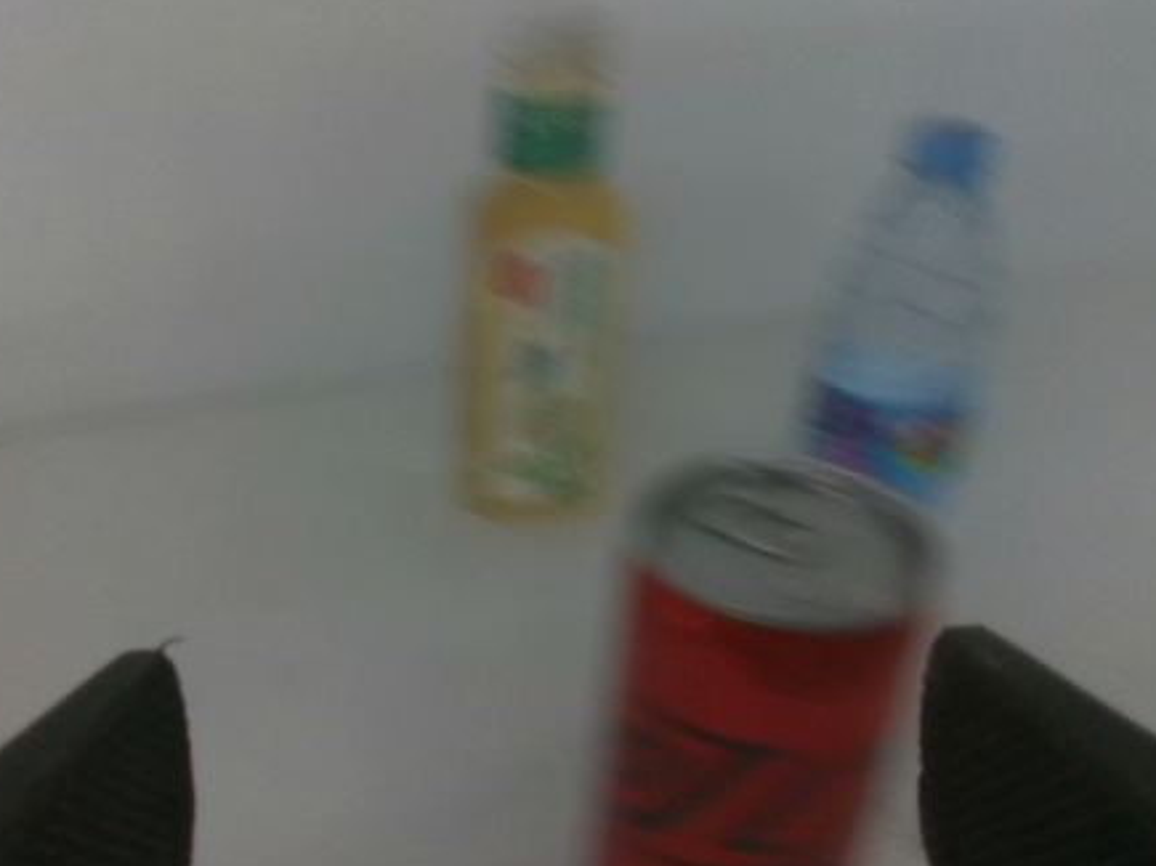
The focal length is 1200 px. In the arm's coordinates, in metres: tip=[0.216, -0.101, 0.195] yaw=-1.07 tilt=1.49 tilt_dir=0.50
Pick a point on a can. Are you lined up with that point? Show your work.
Can: pixel (782, 577)
Spot straight below the gripper: below the picture
Error right in the picture ~ 0.041 m
Error up in the picture ~ 0.075 m
Picture right, in the arm's axes = (cos(yaw), sin(yaw)) = (cos(-1.07), sin(-1.07)) = (0.480, -0.877)
Picture up, in the arm's axes = (-sin(yaw), cos(yaw)) = (0.877, 0.480)
Move = error right * picture right + error up * picture up = 0.041 * (0.480, -0.877) + 0.075 * (0.877, 0.480) = (0.085, 0.000) m
Goal = tip + move = (0.216, -0.101) + (0.085, 0.000) = (0.301, -0.101) m
Length of the move = sqrt(0.085**2 + 0.000**2) = 0.085 m
Lined up (within 0.02 m)? 0.085 >= 0.02, so no
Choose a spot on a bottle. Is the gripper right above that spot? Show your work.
Bottle: pixel (546, 264)
Spot straight below the gripper: below the picture
Error right in the picture ~ 0.011 m
Error up in the picture ~ 0.330 m
Picture right, in the arm's axes = (cos(yaw), sin(yaw)) = (cos(-1.07), sin(-1.07)) = (0.480, -0.877)
Picture up, in the arm's axes = (-sin(yaw), cos(yaw)) = (0.877, 0.480)
Move = error right * picture right + error up * picture up = 0.011 * (0.480, -0.877) + 0.330 * (0.877, 0.480) = (0.295, 0.149) m
Goal = tip + move = (0.216, -0.101) + (0.295, 0.149) = (0.511, 0.048) m
Length of the move = sqrt(0.295**2 + 0.149**2) = 0.330 m
Lined up (within 0.02 m)? 0.330 >= 0.02, so no
